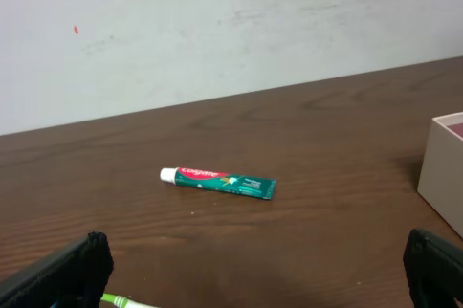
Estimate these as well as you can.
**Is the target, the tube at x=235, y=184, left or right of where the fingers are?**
Left

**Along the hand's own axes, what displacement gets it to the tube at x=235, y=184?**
Left: 0.7 inches, down: 5.5 inches, forward: 9.3 inches

